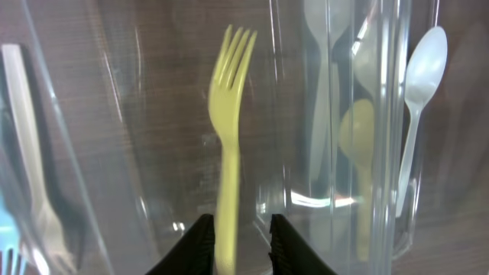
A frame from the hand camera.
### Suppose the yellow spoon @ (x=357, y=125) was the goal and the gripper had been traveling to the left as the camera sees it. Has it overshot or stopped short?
overshot

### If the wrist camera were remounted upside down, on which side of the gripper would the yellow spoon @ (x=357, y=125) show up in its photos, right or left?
left

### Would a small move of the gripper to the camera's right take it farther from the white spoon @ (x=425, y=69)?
no

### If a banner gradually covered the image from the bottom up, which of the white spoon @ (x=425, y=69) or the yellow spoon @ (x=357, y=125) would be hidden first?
the yellow spoon

